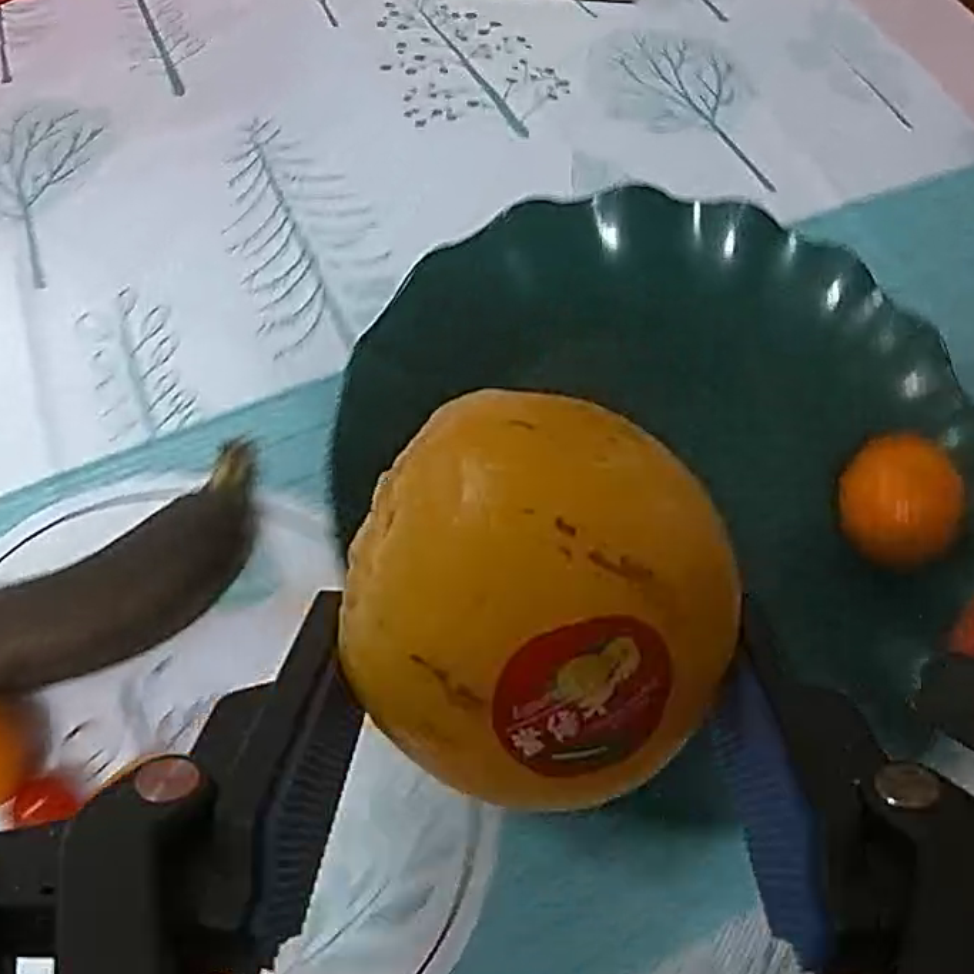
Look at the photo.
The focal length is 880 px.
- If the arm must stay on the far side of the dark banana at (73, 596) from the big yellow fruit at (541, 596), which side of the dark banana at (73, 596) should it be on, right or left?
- Left
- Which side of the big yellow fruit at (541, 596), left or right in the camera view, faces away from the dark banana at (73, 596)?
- Right
